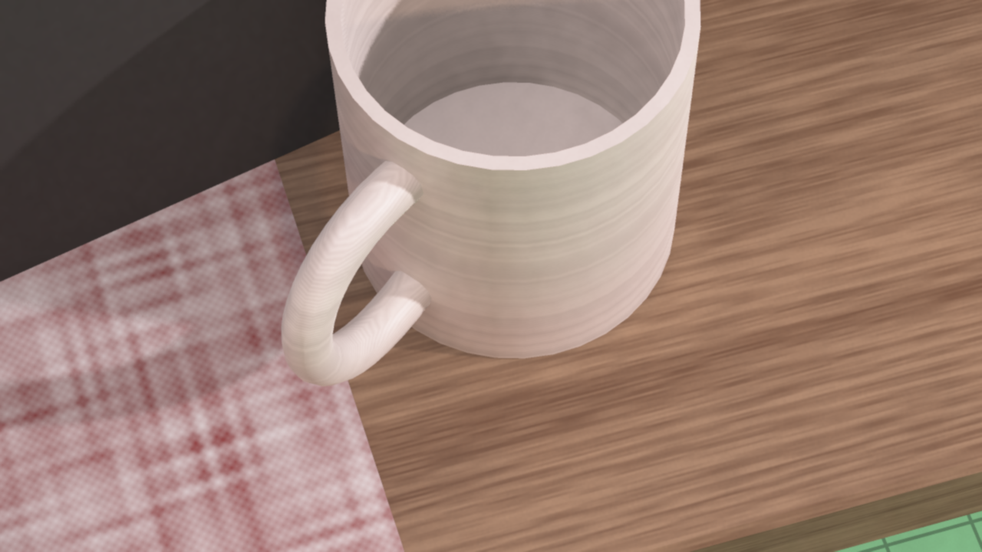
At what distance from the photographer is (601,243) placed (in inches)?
16.65

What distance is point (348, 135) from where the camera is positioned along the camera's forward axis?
0.417 meters

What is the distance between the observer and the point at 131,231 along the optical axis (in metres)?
0.474

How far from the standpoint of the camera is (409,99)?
476 mm

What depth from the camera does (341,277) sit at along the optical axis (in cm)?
39.5

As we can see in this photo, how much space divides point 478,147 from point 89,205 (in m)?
0.088

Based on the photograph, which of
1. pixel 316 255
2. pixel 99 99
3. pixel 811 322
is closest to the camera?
pixel 316 255

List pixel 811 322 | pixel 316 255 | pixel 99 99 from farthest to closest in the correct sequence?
1. pixel 811 322
2. pixel 99 99
3. pixel 316 255

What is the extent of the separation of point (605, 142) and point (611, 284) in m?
0.056

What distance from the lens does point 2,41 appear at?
403mm

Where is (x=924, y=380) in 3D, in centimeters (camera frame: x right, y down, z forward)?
(9.4, 2.3, 45.5)

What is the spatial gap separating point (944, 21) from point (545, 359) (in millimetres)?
131

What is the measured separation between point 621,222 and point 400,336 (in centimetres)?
5.4

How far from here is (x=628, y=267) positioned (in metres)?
0.441

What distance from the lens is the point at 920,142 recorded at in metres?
0.484

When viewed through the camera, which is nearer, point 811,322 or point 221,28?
point 221,28

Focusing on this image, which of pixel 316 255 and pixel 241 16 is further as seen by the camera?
pixel 241 16

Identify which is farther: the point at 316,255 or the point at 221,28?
the point at 221,28

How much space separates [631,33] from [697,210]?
0.158ft

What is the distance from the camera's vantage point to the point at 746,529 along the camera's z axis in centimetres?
44.0

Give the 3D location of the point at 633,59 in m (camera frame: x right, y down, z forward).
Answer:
(0.031, -0.047, 0.457)

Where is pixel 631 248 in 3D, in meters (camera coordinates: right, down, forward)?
(0.029, -0.006, 0.434)
